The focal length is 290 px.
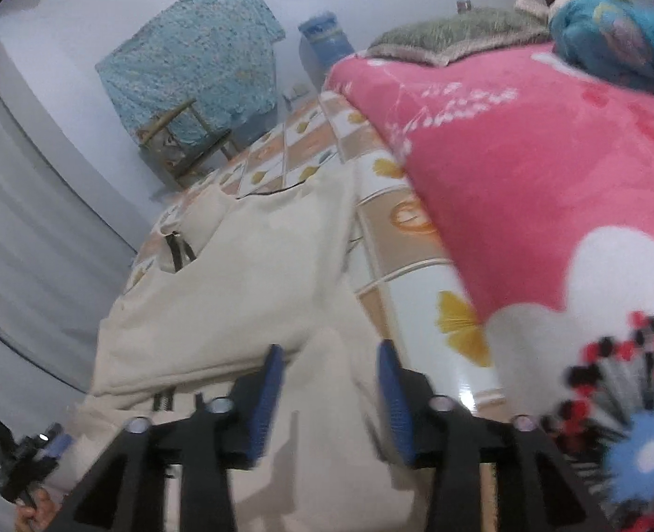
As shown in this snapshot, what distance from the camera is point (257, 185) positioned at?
0.462m

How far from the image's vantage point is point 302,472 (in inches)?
5.34

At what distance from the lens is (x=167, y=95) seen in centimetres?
155.9

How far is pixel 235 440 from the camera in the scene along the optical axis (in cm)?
6.7

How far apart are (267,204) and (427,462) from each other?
305mm

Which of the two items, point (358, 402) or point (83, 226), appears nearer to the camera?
point (358, 402)

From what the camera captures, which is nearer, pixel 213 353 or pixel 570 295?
pixel 570 295

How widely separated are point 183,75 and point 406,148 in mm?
2020

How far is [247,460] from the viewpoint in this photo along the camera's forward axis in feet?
0.206

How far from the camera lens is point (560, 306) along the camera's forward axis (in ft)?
0.354

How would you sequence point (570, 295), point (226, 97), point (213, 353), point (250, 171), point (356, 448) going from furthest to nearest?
point (226, 97) > point (250, 171) > point (213, 353) > point (356, 448) > point (570, 295)

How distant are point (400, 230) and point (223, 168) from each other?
22.67 inches

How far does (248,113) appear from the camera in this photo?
69.37 inches

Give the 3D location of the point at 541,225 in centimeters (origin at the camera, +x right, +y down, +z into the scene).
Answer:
(12.6, -2.6, 13.4)

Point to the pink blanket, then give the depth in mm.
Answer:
[542, 168], 155 mm

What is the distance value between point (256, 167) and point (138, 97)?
1.876 metres

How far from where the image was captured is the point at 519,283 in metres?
0.134

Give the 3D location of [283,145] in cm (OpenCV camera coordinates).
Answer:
(-8.4, -23.5, 52.2)
